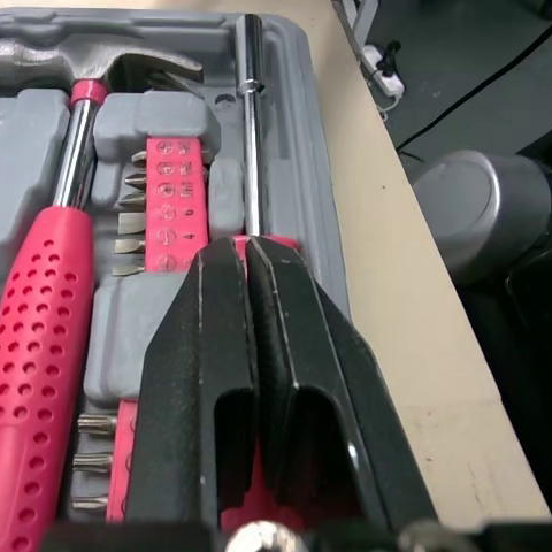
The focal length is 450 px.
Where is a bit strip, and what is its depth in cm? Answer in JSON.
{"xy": [169, 196], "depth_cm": 12.0}
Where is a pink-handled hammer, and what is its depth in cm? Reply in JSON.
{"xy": [33, 345], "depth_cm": 9.9}
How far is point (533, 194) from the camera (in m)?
0.277
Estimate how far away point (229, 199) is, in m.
0.121
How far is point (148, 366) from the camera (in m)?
0.062
